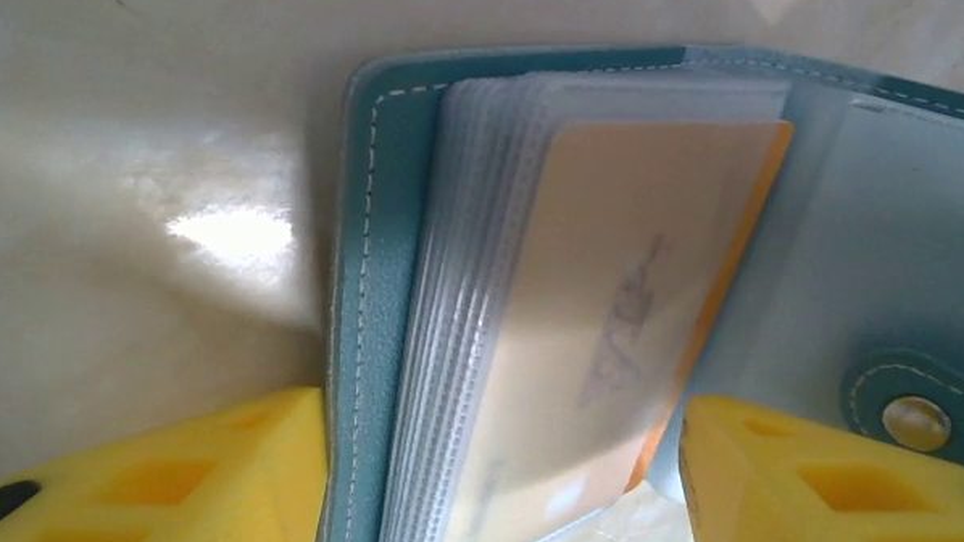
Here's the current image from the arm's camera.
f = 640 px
Which side would I find the wallet on relative to my fingers, left or right? Answer: Right
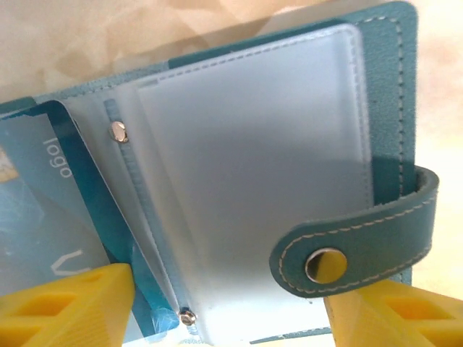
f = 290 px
Which side would I find the blue credit card on relative to my fingers, left or right? Answer: Left
